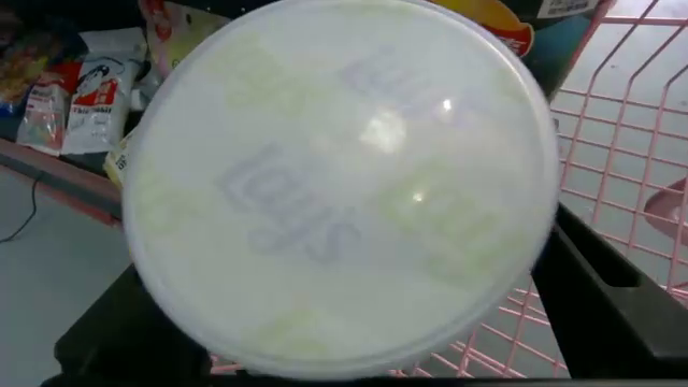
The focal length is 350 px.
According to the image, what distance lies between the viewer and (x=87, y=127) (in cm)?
55.2

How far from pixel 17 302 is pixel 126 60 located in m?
1.051

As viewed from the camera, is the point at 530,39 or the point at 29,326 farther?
the point at 29,326

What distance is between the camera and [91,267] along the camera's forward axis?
109.7 cm

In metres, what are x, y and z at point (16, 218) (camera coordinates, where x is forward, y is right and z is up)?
(1.282, -1.186, -0.087)

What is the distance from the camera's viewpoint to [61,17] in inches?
28.81

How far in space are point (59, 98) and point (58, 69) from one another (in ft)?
0.258

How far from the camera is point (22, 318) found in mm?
1097

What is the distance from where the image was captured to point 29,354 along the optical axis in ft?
3.406

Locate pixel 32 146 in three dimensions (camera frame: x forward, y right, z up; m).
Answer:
(0.611, -0.538, 0.084)

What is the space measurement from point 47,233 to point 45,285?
0.619 ft

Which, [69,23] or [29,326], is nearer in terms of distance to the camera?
[69,23]

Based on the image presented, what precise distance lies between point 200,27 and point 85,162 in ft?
1.313

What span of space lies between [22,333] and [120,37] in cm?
104.3

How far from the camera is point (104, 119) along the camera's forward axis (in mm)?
540

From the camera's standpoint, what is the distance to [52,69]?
63.9 centimetres

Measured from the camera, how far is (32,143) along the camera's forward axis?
2.002 ft

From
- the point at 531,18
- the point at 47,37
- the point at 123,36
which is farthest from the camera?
the point at 47,37

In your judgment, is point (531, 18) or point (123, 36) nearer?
point (531, 18)

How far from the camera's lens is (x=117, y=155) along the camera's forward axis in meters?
0.503

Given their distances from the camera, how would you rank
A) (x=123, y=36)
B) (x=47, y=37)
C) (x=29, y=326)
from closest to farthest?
(x=123, y=36) → (x=47, y=37) → (x=29, y=326)

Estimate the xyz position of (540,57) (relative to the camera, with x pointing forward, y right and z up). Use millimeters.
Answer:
(118, 67, 46)

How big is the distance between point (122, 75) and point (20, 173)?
1.129 meters
